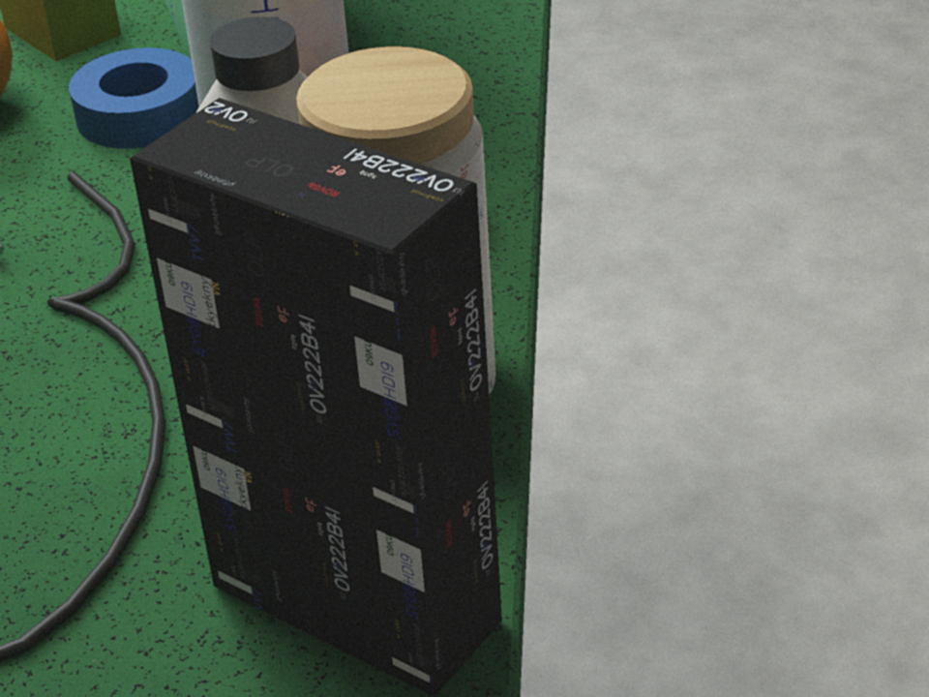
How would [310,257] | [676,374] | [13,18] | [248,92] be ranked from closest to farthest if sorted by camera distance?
[310,257] < [248,92] < [13,18] < [676,374]

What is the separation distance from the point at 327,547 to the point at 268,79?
0.575 feet

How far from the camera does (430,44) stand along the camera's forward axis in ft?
2.904

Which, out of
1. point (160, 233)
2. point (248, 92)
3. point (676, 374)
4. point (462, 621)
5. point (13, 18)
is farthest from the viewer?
point (676, 374)

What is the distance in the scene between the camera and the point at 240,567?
58.2 centimetres

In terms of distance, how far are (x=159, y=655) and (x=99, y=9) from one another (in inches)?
16.61

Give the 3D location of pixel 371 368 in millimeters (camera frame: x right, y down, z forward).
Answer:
(-25, 5, 485)

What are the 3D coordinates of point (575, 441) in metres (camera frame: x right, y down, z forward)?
(0.107, 0.090, 1.739)

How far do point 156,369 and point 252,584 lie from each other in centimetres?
13.9

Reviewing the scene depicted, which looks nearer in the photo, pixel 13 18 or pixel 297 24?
pixel 297 24

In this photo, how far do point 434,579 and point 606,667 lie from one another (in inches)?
39.72

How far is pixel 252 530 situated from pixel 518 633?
0.300 feet

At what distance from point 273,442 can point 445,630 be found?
7.8 centimetres

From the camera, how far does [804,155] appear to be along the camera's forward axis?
2116mm

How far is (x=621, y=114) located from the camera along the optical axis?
221.0cm

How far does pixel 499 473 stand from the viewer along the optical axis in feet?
2.088

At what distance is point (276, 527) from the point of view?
55.6 centimetres

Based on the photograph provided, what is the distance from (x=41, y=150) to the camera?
82.6cm

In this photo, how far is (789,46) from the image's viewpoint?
2319 millimetres

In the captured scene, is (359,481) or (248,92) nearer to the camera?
(359,481)

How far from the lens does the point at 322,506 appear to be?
1.755 feet

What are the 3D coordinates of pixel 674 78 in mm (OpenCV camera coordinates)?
(263, -338, 2271)
